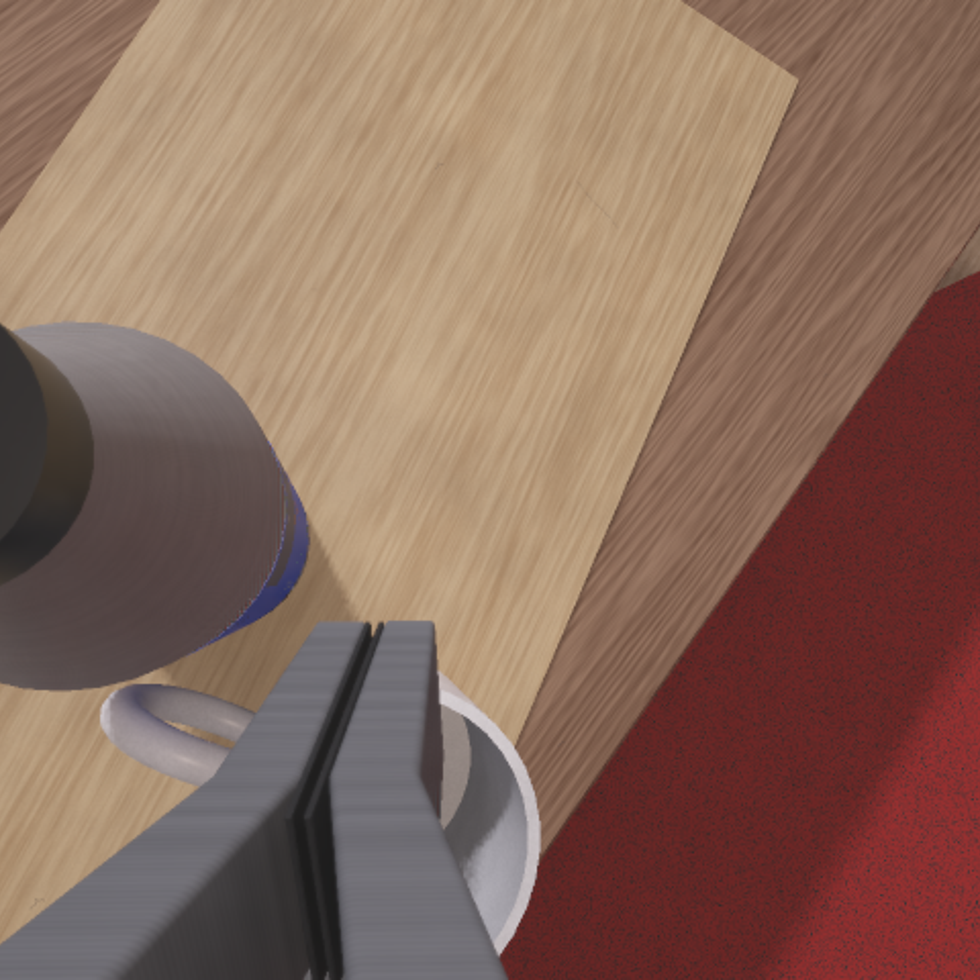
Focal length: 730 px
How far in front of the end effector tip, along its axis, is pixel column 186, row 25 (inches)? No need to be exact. 9 inches.
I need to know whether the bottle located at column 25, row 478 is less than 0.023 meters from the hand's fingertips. No.
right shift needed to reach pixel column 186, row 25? No.
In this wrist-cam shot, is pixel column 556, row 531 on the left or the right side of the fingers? Right.
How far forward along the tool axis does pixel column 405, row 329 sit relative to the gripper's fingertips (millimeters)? 198 millimeters.
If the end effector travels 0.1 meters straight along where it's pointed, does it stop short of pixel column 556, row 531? Yes.
